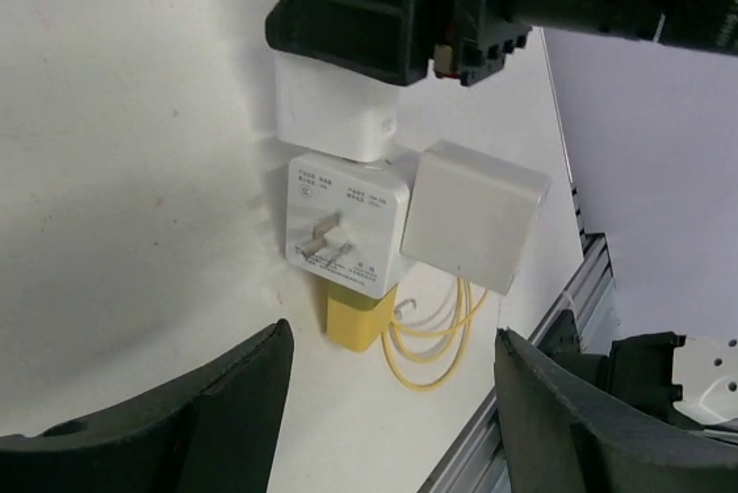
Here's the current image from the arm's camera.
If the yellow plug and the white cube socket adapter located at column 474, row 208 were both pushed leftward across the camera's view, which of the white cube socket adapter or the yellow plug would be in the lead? The yellow plug
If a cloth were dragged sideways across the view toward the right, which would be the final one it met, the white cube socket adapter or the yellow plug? The white cube socket adapter
